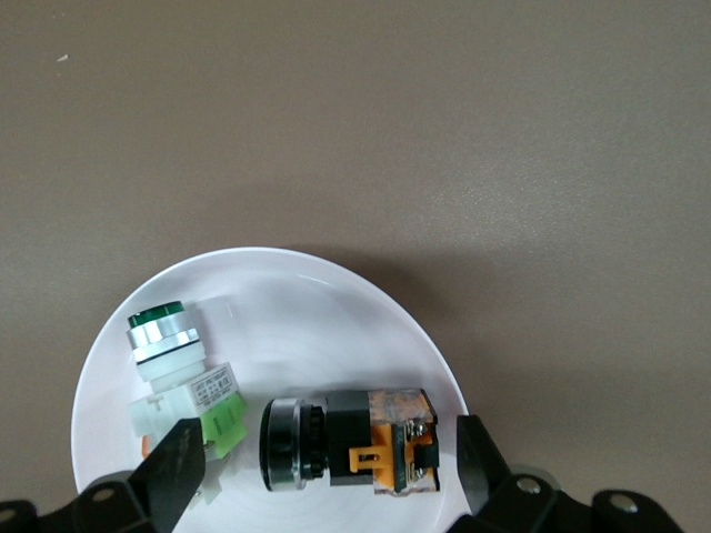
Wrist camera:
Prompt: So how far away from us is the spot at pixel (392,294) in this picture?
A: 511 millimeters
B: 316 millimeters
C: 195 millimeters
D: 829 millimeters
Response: C

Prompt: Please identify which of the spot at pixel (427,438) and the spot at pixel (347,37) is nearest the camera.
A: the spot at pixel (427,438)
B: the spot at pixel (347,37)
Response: A

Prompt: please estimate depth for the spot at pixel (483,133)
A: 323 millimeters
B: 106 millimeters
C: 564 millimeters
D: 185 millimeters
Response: D

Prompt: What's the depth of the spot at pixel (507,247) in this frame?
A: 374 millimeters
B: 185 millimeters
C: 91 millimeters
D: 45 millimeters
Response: B

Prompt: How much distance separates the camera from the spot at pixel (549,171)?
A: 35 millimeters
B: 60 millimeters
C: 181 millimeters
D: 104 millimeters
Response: C

